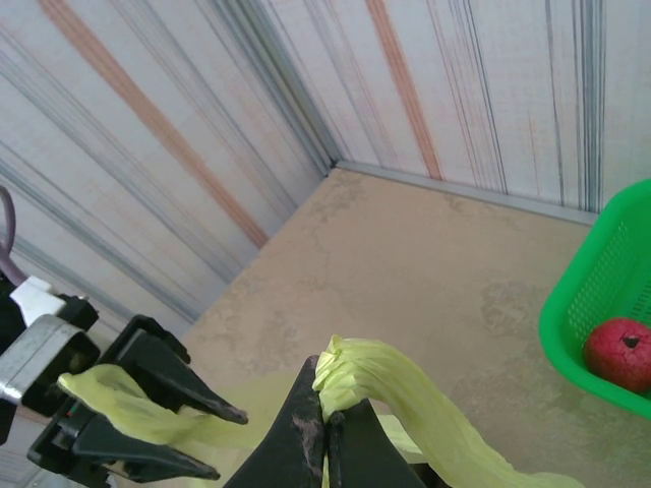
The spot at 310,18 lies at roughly 65.9 cm from the camera.
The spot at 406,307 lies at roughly 59.2 cm from the camera.
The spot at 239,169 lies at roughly 84.2 cm from the camera.
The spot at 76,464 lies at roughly 23.6 cm from the camera.
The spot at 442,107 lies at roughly 61.6 cm from the camera.
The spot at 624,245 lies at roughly 44.0 cm from the camera.
